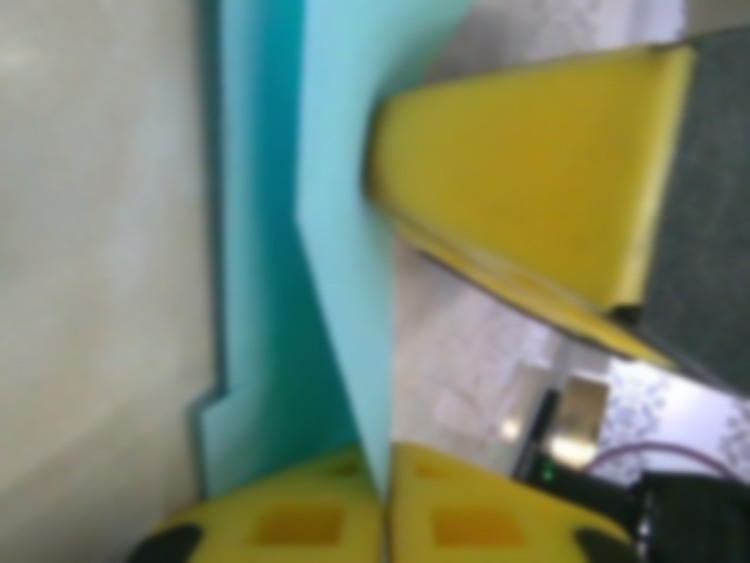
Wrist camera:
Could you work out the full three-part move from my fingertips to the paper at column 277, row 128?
13 millimetres left, 57 millimetres up, 4 millimetres back
